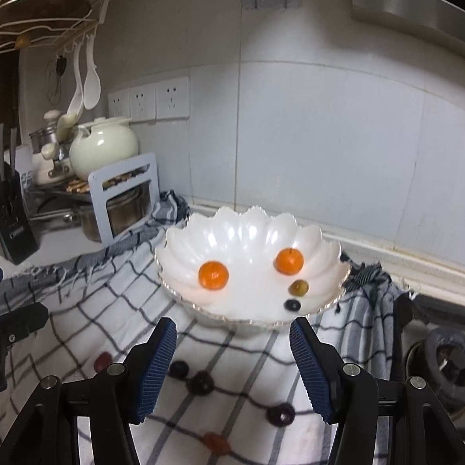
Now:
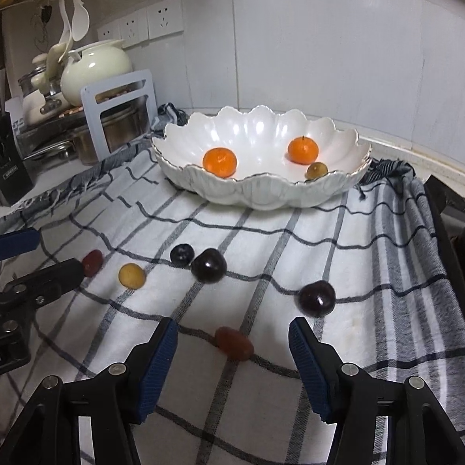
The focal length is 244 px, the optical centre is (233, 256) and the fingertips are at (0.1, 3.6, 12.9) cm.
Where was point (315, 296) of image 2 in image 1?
[279, 414]
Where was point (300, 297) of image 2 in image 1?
[268, 413]
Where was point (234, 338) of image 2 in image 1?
[217, 440]
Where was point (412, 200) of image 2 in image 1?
[380, 319]
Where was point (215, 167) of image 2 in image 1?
[209, 283]
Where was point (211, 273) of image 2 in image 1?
[202, 390]
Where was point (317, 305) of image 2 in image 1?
[279, 420]
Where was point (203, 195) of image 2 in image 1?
[197, 318]
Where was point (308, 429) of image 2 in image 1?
out of view
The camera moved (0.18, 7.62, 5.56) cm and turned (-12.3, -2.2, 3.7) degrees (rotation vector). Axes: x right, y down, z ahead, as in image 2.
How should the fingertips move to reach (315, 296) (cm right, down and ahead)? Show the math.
In image 1: (279, 414)
Lens distortion: too large to triangulate
Depth by eye ≈ 16.4 cm
Right of the camera ≈ 5.8 cm
Down from the camera ≈ 2.9 cm
Offset = (right, down, depth) − fingertips = (5.8, 2.9, 16.4) − (0.1, 3.6, 12.9) = (5.7, -0.7, 3.5) cm
Between the fingers? no
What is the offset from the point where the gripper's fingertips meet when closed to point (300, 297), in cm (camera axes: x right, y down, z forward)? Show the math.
In image 1: (268, 413)
Lens distortion: too large to triangulate
Depth by eye ≈ 17.4 cm
Right of the camera ≈ 5.0 cm
Down from the camera ≈ 3.1 cm
Offset = (right, down, depth) − fingertips = (5.0, 3.1, 17.4) − (0.1, 3.6, 12.9) = (4.9, -0.5, 4.5) cm
Between the fingers? no
